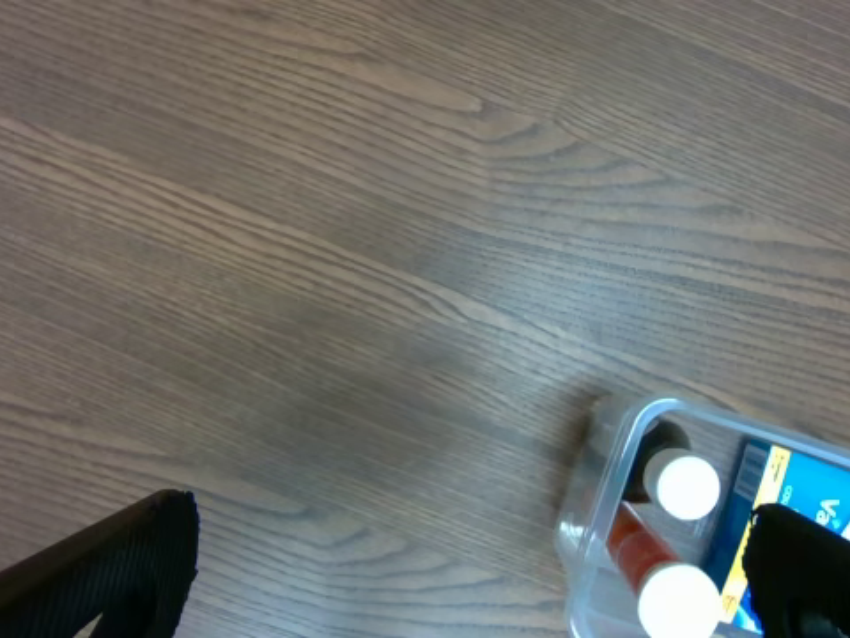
Q1. Right or left: which way to slide the gripper toward the white cap at <682, 479>? Answer in a sentence.
A1. Relative to the gripper, the white cap at <682, 479> is on the right.

Q2. Forward distance along the gripper's pointing direction, fingertips to the white cap at <682, 479>, in centimetres? Answer in a sentence.
A2. Moving straight along its axis, the tool tip reaches the level of the white cap at <682, 479> after 13.2 centimeters.

